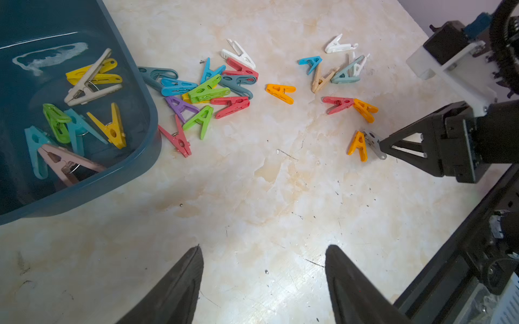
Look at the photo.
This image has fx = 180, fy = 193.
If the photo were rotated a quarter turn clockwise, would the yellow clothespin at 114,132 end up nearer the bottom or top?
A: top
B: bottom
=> A
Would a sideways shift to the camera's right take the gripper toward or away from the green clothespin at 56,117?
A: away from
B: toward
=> A
